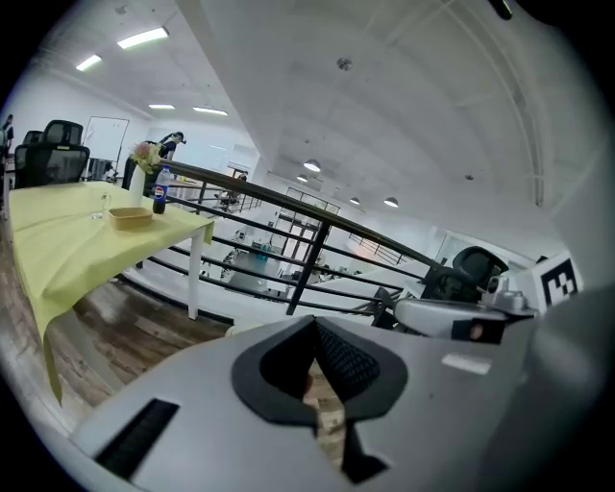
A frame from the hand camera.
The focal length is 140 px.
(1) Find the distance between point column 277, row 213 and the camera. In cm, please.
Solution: Approximately 748.3 cm
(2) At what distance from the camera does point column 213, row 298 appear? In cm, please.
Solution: Approximately 101.7 cm
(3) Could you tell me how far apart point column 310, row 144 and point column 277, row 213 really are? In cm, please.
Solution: Approximately 402.7 cm
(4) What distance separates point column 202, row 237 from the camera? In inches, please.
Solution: Approximately 28.2 in
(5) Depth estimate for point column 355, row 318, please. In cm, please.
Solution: Approximately 144.3 cm
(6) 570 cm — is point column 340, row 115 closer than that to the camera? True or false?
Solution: True
